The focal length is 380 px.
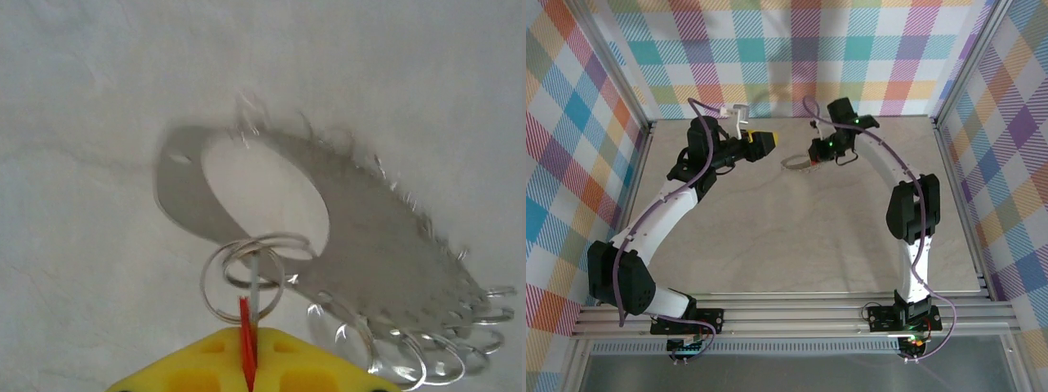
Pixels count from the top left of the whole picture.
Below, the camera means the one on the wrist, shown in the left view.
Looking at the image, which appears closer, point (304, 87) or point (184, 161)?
point (304, 87)

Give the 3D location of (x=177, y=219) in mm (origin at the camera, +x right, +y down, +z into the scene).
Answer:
(-62, 18, 275)

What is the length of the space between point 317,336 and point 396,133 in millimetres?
133

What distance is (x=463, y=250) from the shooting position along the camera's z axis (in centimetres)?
20.9

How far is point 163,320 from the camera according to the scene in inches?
10.74

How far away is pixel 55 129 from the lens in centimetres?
32.6

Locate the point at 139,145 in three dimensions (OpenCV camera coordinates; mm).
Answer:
(-95, -40, 291)

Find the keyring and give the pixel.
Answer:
(383,256)

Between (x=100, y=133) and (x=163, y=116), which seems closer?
(x=163, y=116)

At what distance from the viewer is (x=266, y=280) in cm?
24.6

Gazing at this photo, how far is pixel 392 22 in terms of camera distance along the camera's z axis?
0.759ft

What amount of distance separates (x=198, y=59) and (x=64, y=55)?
14.0 centimetres

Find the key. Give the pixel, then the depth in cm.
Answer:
[247, 325], 8.2 cm

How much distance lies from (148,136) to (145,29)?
87 millimetres

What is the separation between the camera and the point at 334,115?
0.786 ft

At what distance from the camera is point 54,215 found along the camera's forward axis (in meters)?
0.32

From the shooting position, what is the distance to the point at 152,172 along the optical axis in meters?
0.28

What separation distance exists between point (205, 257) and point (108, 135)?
0.13 meters
